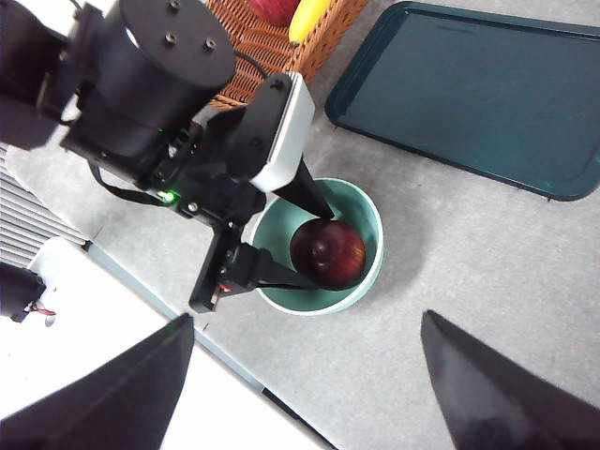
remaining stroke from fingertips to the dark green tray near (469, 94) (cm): 31.2
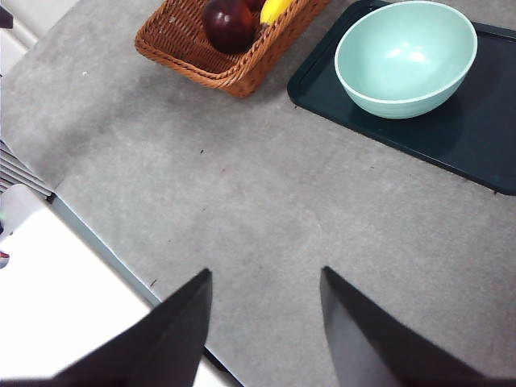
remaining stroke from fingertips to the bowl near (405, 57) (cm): 30.0
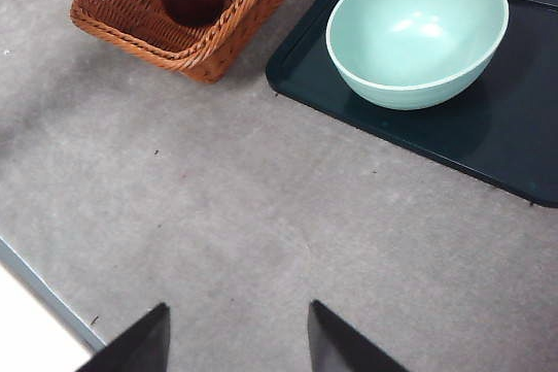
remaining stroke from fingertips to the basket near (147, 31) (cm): 43.2
